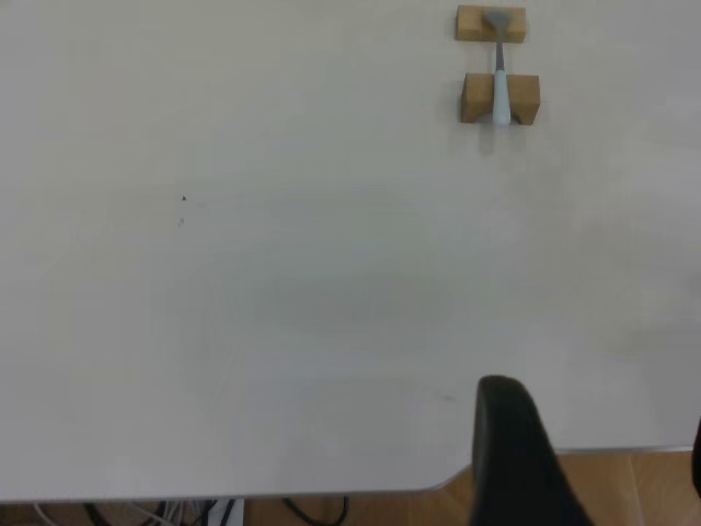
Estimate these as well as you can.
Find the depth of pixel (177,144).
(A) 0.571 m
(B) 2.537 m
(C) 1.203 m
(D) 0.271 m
(A)
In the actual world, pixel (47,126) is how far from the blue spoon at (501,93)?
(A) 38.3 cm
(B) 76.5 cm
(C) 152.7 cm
(A)
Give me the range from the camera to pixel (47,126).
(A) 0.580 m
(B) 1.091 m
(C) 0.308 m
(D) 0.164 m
(A)
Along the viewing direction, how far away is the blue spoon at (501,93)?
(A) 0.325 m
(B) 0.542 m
(B)
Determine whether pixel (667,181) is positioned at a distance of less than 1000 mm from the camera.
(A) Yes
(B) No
(A)
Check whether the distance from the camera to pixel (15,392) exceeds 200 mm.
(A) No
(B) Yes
(B)
